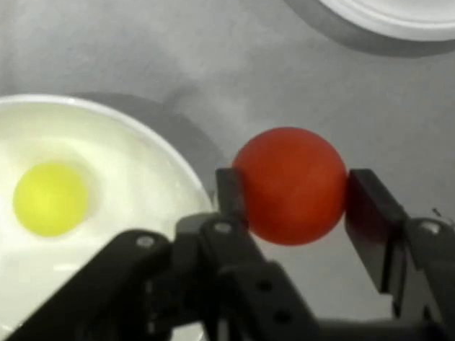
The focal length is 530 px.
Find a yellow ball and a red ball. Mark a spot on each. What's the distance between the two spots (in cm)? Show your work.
Yellow ball: at (52, 194), depth ~ 27.7 cm
Red ball: at (289, 165), depth ~ 16.5 cm
Gap across the image ~ 10.6 cm
Depth gap = 27.7 - 16.5 = 11.2 cm
Straight-line distance = sqrt(gap across the image**2 + depth gap**2) = sqrt(10.6**2 + 11.2**2) = 15.4 cm
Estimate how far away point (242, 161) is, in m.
0.175
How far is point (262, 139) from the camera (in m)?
0.178
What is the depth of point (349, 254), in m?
0.359
